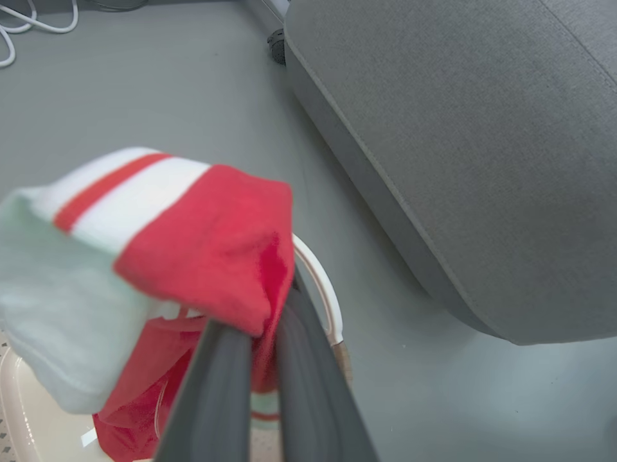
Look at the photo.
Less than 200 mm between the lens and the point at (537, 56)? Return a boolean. False
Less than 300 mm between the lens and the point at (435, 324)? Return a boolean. False
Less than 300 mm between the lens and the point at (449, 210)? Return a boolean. False
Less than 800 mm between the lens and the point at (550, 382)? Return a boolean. True
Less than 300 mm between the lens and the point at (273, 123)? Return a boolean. False
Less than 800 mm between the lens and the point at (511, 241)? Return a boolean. True
